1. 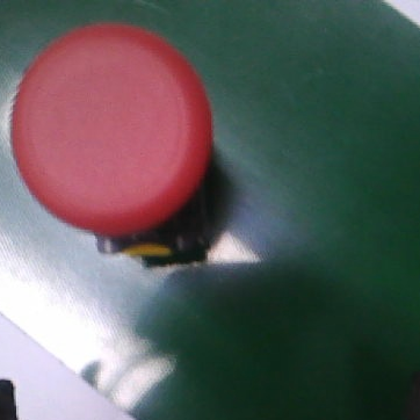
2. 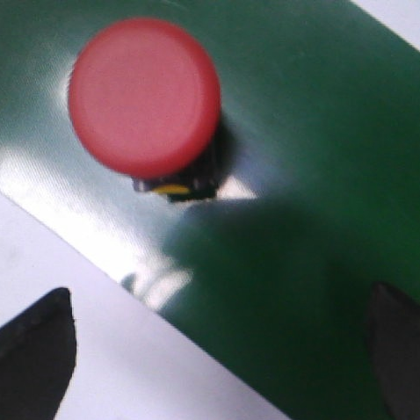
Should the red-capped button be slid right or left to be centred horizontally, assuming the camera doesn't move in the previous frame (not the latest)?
right
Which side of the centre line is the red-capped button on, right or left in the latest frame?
left
